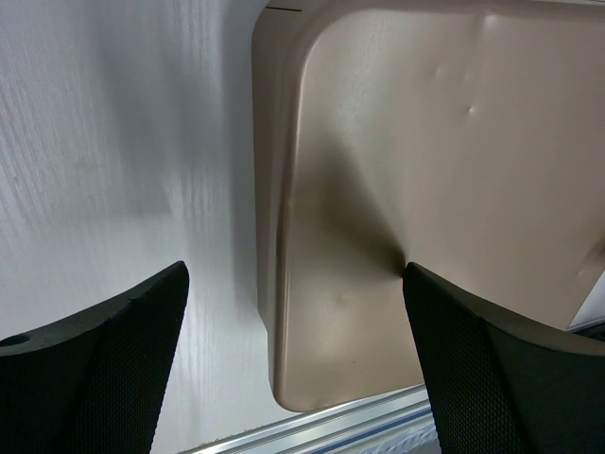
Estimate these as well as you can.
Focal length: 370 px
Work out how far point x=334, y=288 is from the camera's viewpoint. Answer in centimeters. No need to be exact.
15 centimeters

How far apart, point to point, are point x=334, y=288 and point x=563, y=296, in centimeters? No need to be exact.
14 centimeters

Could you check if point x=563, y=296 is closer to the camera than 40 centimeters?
yes

